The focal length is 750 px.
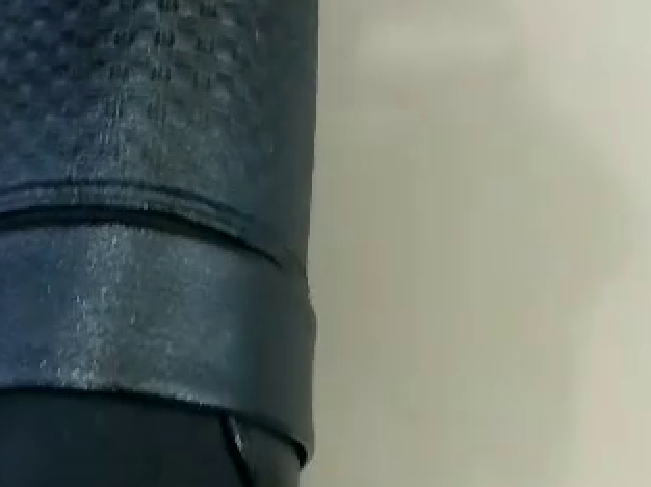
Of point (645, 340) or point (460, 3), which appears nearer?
point (460, 3)

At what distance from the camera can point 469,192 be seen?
0.593 ft

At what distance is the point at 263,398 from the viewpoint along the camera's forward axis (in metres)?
0.104

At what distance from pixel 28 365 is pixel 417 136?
0.111 meters

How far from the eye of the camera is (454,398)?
0.197 m

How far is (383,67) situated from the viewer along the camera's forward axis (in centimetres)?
17.0

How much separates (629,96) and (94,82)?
0.429 feet

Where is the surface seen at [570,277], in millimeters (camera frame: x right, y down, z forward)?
(64, 8, 190)

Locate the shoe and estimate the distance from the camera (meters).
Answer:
[96, 225], 0.101 meters

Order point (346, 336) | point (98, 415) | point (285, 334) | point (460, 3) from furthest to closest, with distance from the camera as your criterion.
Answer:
point (346, 336) → point (460, 3) → point (285, 334) → point (98, 415)

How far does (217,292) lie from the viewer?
0.105m

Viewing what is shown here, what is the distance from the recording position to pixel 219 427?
9.9cm

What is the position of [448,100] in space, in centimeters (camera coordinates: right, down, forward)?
(2.9, -3.4, 17.4)

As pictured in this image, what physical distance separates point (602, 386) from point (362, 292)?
0.248 feet

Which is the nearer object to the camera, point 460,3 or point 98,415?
point 98,415

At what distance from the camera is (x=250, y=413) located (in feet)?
0.335

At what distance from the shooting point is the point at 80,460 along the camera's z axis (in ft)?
0.293
